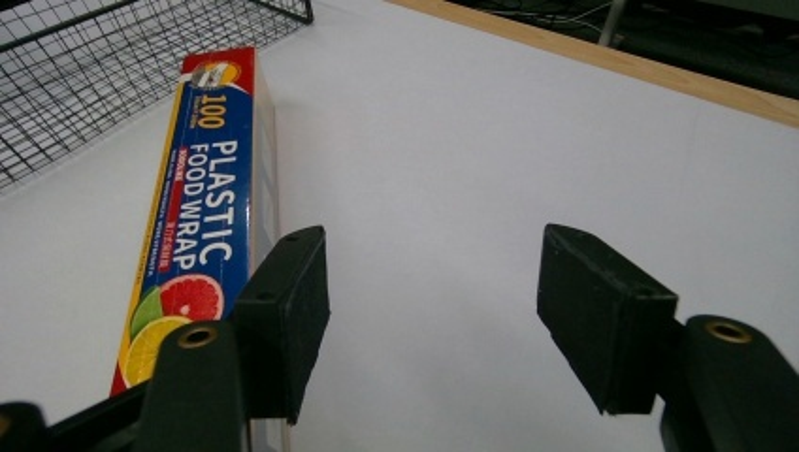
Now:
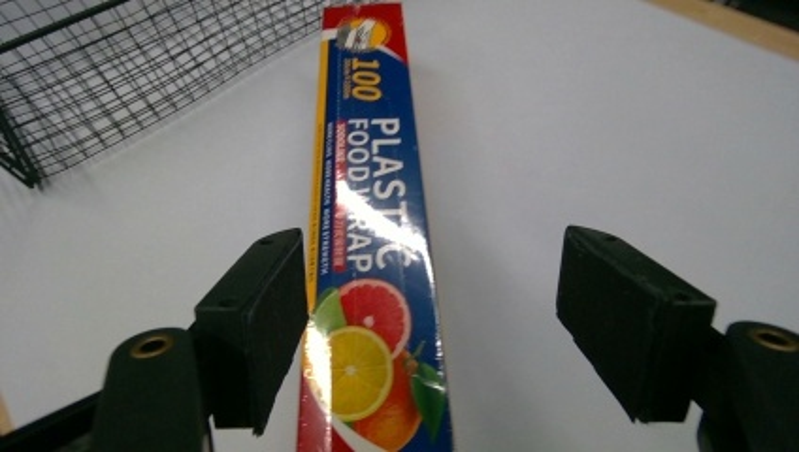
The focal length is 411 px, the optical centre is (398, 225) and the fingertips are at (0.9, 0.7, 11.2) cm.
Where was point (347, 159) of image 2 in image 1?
[185, 177]
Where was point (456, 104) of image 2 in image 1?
[319, 130]
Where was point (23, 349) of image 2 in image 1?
out of view
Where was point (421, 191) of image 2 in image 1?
[249, 197]
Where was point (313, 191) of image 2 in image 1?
[152, 208]
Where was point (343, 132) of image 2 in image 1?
[185, 156]
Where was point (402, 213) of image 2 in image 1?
[228, 217]
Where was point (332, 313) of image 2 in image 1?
[152, 307]
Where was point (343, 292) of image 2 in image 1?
[164, 288]
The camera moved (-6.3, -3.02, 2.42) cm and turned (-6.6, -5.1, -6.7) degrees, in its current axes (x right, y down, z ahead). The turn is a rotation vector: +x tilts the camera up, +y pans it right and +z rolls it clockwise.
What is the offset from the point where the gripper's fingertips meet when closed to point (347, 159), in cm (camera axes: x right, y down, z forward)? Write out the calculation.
Same point in image 1: (185, 177)
Lens distortion: small
Corrected for the turn = (185, 177) rotated by (6.6, 5.1, 6.7) degrees = (235, 109)
Shift in x = 235 - 347 = -112 px
Pixels from centre = 235 - 398 = -163 px
Depth = (focal length · move right - pixels from centre · move ahead) / shift = (411 · (-6.3) - (-163) · 2.42) / (-112) = (-2589.3 - (-394.46)) / (-112) = -2194.84 / (-112) = 19.6 cm
Right of the camera = (x - centre x) · depth / focal length = (347 - 398) · 19.6 / 411 = -2.4 cm
Down from the camera = (y - centre y) · depth / focal length = (159 - 225) · 19.6 / 411 = -3.1 cm
From the fingertips = (right, down, depth) - fingertips = (-2.4, -3.1, 19.6) - (0.9, 0.7, 11.2) = (-3.3, -3.8, 8.4) cm
Would the fingertips close on that exact spot? no
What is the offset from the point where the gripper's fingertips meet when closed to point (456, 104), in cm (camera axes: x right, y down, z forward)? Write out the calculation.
Same point in image 1: (319, 130)
Lens distortion: small
Corrected for the turn = (319, 130) rotated by (6.6, 5.1, 6.7) degrees = (369, 73)
Shift in x = 369 - 456 = -87 px
Pixels from centre = 369 - 398 = -29 px
Depth = (focal length · move right - pixels from centre · move ahead) / shift = (411 · (-6.3) - (-29) · 2.42) / (-87) = (-2589.3 - (-70.18)) / (-87) = -2519.12 / (-87) = 29.0 cm
Right of the camera = (x - centre x) · depth / focal length = (456 - 398) · 29.0 / 411 = 4.1 cm
Down from the camera = (y - centre y) · depth / focal length = (104 - 225) · 29.0 / 411 = -8.5 cm
From the fingertips = (right, down, depth) - fingertips = (4.1, -8.5, 29.0) - (0.9, 0.7, 11.2) = (3.2, -9.2, 17.8) cm
Would the fingertips close on that exact spot? no
